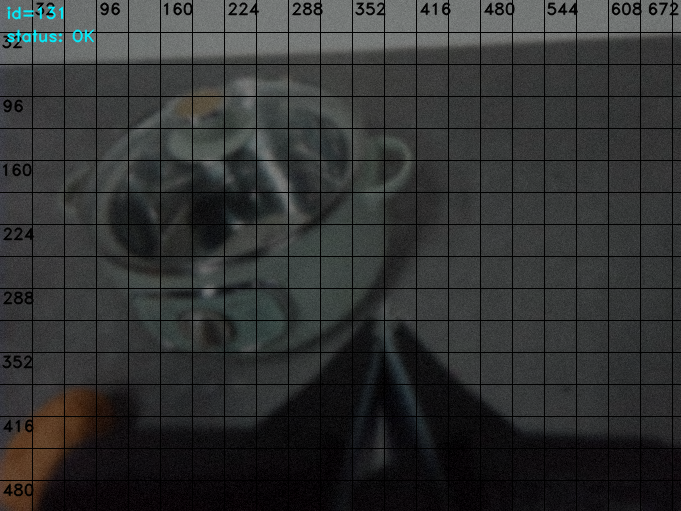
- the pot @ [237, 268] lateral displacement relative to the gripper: Left by 10.3 cm.
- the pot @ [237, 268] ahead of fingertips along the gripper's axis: 21.4 cm.
